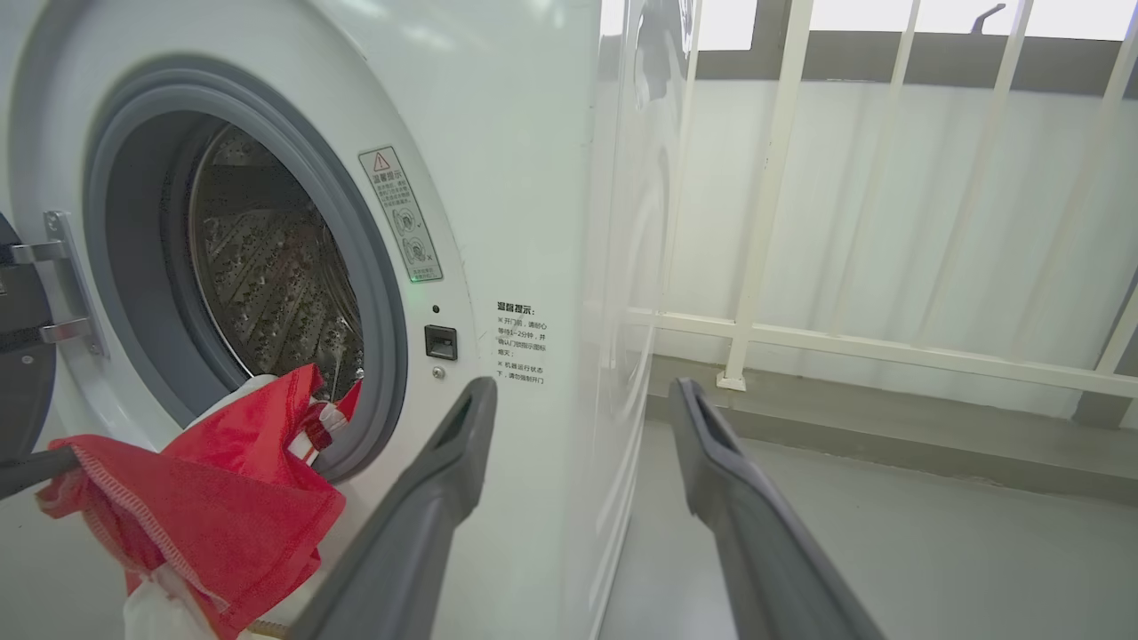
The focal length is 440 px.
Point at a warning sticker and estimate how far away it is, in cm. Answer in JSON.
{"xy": [380, 161], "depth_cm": 25.7}
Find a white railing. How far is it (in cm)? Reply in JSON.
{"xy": [741, 330], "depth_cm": 104.3}
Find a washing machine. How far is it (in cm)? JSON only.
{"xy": [341, 185], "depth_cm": 27.2}
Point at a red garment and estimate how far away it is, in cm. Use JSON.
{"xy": [215, 508], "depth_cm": 22.4}
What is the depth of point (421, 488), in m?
0.074
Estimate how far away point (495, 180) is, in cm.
22.0
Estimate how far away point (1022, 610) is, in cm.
62.1
